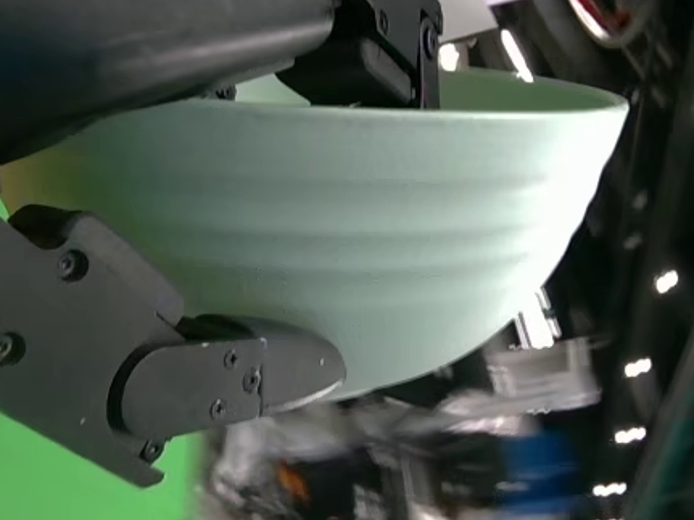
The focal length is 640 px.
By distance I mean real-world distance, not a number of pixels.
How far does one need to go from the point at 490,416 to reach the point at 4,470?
2294mm

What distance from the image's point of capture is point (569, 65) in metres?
4.872

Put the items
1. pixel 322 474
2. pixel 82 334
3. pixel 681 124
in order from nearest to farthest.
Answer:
pixel 82 334 → pixel 322 474 → pixel 681 124

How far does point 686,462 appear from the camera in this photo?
517.4cm

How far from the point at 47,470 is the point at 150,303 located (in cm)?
48.1

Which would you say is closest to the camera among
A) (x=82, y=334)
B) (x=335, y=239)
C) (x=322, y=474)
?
(x=82, y=334)

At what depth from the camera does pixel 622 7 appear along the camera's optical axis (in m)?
4.321

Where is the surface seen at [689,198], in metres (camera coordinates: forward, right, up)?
(4.121, 2.268, 0.405)

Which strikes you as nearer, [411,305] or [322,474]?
[411,305]

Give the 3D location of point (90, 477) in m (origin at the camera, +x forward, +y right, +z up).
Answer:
(0.565, -0.224, -0.190)

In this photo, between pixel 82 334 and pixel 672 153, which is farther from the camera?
pixel 672 153

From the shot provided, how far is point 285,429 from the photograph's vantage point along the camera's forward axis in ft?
8.952

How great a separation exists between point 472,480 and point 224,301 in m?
3.313

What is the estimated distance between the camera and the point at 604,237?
5.388m

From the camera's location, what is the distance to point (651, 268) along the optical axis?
4.746 m

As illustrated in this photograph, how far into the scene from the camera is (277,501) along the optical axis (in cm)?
298.3

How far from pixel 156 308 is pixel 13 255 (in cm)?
2.7

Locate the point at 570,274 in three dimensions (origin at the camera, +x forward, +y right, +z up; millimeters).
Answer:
(5856, 2073, -129)

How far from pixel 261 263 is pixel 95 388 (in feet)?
0.148

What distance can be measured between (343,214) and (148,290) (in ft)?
0.137

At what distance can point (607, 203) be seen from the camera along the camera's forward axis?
5.202 m

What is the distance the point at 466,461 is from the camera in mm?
3140

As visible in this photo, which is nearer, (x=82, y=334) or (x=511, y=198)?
(x=82, y=334)
